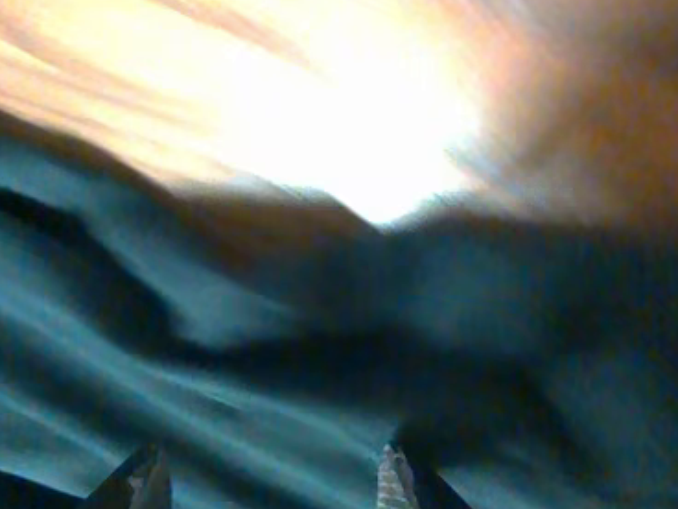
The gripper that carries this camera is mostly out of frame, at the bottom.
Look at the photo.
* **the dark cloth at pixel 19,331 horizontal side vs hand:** left
